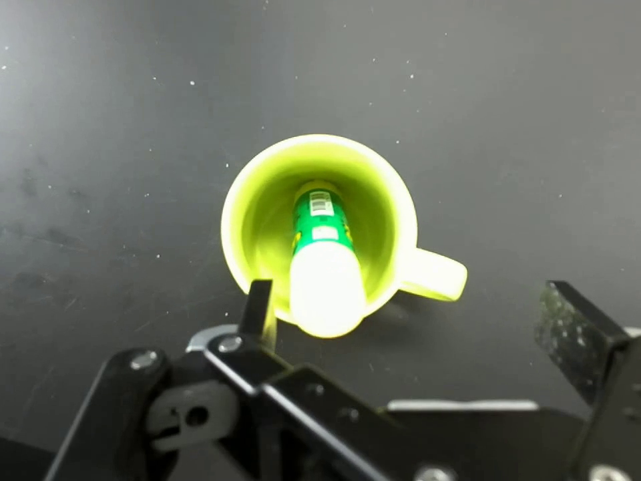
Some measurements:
Looking at this photo, is point <335, 77> or the gluestick near <325, 250> farther from where the picture was taken?
point <335, 77>

Estimate how far from the lens point <36, 326> is. I need it in centimetres.
29.6

Judging from the image, how far is the gluestick near <325, 250> from point <353, 366>, in centimetres?
12.1

If I drew a straight line from point <595, 245> to point <335, 77>, how long would it be, in centimetres?
20.1

What distance is there between point <613, 282> and point <36, 326>, in centimetres?
36.2

For this image, determine the depth of point <52, 362>. I need it in centimetres.
29.4

distance from camera to point <595, 245>, in centimetres?
31.8

How much distance separates the camera from point <353, 366>, in centimetres?
30.3

